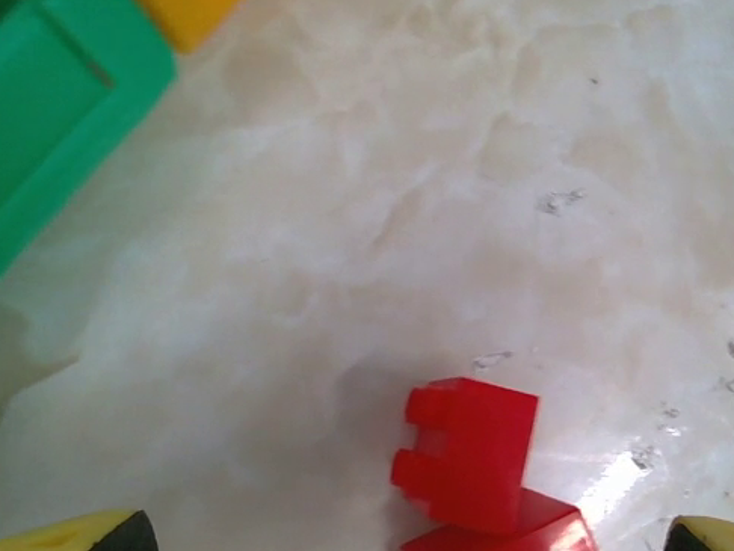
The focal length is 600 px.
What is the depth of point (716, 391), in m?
0.176
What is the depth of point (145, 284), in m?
0.151
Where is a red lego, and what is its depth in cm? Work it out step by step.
Location: (464, 465)
Opposite edges: (448, 522), (480, 382)
Span in the image = √((480 − 448)² + (522 − 382)²) = 144 px
Real span ≈ 3.1 cm
Depth = focal length × real span ÷ span in the image = 600 × 3.1 ÷ 144 = 12.9 cm
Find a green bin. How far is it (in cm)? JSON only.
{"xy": [55, 64], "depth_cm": 11.1}
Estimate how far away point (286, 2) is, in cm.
16.7
